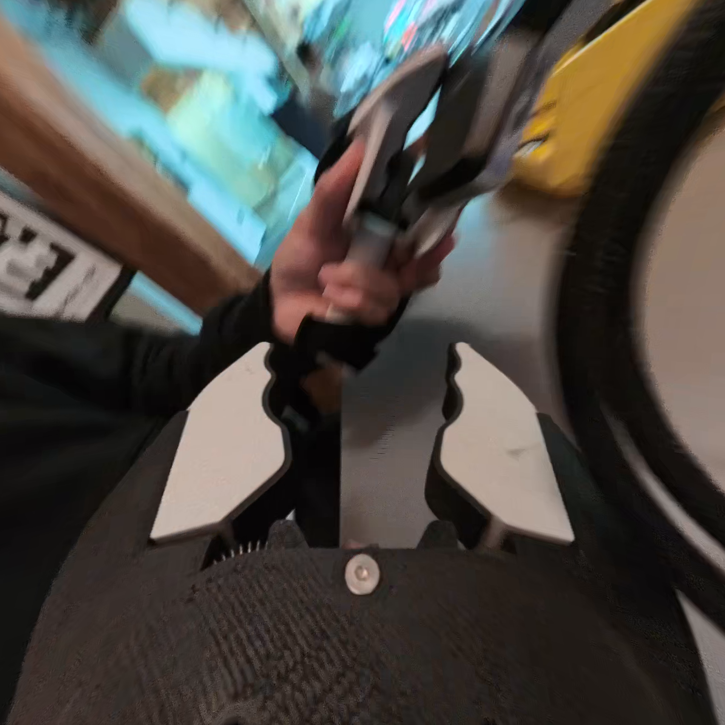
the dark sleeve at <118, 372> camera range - 31.9cm
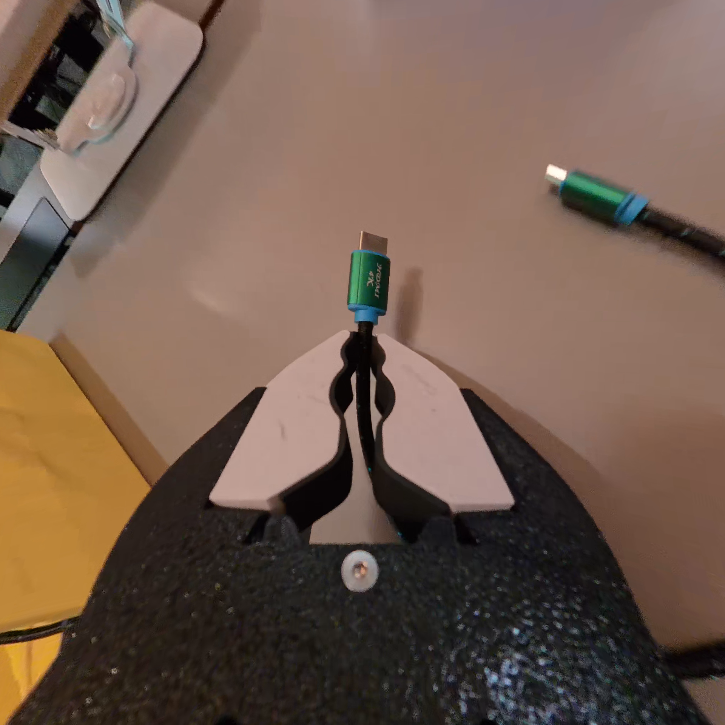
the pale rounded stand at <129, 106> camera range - 30.6cm
